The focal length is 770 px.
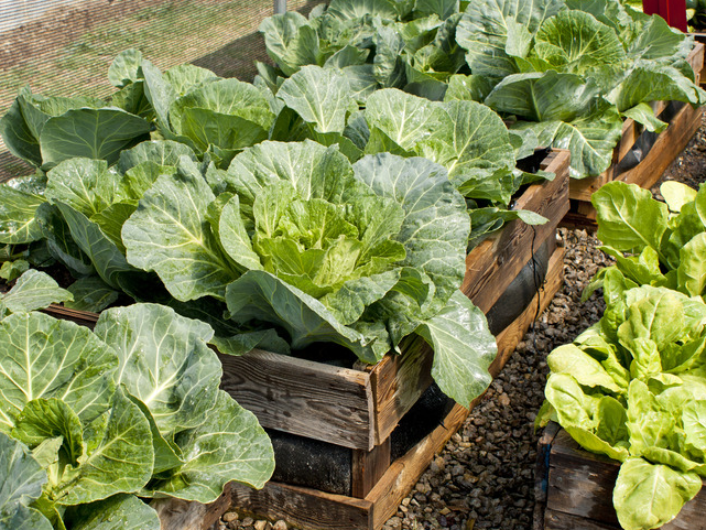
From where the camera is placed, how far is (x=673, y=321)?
2.24m

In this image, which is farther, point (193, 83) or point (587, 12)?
point (587, 12)

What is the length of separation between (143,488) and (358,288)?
0.73m

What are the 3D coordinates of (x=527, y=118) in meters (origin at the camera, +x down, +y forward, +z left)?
(-0.72, 3.77, -0.85)

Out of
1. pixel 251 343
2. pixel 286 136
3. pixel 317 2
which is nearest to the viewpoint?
pixel 251 343

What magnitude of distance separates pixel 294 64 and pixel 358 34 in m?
0.46

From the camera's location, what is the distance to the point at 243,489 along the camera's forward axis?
240cm

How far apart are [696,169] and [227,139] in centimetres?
346

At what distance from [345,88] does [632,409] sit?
1495 millimetres

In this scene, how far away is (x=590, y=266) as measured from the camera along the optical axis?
3.85m

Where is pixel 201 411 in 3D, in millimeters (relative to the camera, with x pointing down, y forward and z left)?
(325, 1715, 337)

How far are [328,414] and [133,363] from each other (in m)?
0.60

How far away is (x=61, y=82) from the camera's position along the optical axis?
3.11 m

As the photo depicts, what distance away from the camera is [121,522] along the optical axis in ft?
4.70

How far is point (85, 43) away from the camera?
10.5 ft

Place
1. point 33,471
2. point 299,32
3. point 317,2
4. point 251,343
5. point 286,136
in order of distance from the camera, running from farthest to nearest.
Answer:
point 317,2 > point 299,32 > point 286,136 > point 251,343 > point 33,471

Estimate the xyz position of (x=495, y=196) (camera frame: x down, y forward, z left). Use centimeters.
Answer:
(-24, 269, -50)

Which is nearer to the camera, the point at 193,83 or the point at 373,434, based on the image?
the point at 373,434

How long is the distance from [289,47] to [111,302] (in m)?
2.04

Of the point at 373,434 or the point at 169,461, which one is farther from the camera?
the point at 373,434

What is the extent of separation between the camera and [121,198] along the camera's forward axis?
2.38 meters

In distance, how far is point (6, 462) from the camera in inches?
52.9

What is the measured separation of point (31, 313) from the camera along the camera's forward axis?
1.63 m
